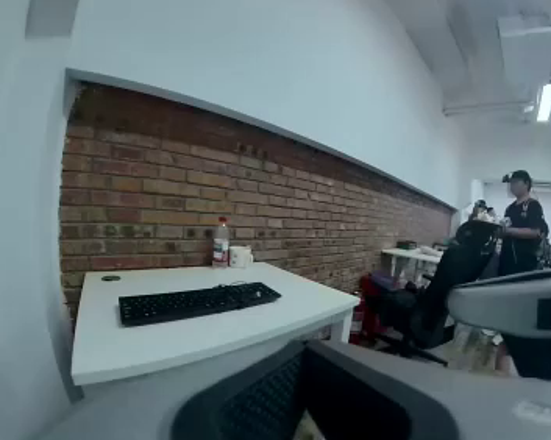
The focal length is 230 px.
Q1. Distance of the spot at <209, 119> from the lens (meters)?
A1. It's roughly 0.992 m from the lens.

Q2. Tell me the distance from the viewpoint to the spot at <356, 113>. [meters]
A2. Looks like 1.400 m.

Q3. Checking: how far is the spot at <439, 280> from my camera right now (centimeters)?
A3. Roughly 108.6 cm from the viewpoint.

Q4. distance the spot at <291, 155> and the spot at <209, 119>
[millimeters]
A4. Approximately 487 mm.

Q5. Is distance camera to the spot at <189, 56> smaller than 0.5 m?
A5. no

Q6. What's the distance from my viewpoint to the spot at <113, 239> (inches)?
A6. Roughly 31.5 in.

